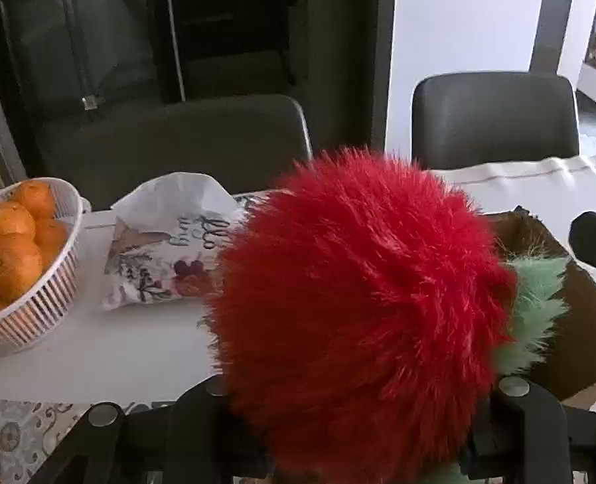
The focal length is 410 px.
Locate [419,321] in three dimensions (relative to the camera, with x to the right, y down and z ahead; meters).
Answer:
(0.020, 0.014, 0.067)

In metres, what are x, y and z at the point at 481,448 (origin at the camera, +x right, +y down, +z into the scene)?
(0.034, 0.041, 0.066)

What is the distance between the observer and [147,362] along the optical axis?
0.379 meters

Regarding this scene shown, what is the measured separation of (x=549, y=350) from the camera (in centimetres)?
26.8

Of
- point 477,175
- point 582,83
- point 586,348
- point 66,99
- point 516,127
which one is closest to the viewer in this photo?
point 586,348

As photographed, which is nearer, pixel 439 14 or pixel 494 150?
pixel 494 150

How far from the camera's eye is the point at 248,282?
0.078 meters

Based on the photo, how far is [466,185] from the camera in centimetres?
54.8

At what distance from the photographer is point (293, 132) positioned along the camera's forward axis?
54.4cm

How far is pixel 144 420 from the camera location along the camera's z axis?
8.0cm

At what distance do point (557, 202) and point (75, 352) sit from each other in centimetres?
65.7

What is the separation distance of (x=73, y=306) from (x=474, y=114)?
654 millimetres

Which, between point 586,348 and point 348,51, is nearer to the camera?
point 586,348

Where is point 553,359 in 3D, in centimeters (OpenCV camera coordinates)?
(19.4, 9.7, 26.4)

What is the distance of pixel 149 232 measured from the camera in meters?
0.422

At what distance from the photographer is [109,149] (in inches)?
20.85

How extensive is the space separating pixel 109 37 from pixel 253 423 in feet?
4.874

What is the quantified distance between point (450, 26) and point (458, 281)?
1426 millimetres

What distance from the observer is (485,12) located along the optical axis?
1.152m

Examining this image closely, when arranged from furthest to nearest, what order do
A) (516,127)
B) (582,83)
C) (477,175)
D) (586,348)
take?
1. (582,83)
2. (516,127)
3. (477,175)
4. (586,348)

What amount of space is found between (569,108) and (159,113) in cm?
72.5

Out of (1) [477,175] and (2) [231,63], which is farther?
(2) [231,63]

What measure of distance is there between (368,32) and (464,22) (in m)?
0.346
